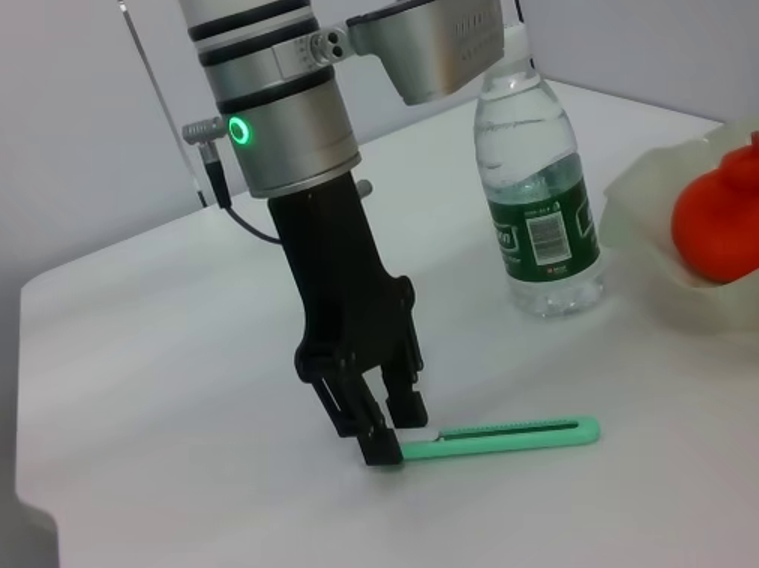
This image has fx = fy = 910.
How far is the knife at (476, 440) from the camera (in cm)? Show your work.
Real size ≈ 10.3 cm
Edge pixels: (400, 447), (599, 429)
Size in the image = √((599 - 400)² + (447 - 429)²) = 200 px
Depth = focal length · real size / size in the image = 910 · 10.3 / 200 = 46.9 cm
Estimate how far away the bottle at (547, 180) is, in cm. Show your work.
Real size ≈ 5.8 cm
Edge pixels: (487, 196), (583, 172)
Size in the image = √((583 - 487)² + (196 - 172)²) = 99 px
Depth = focal length · real size / size in the image = 910 · 5.8 / 99 = 53.3 cm
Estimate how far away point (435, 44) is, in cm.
35.8
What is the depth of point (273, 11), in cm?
38.1
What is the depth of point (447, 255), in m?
0.689
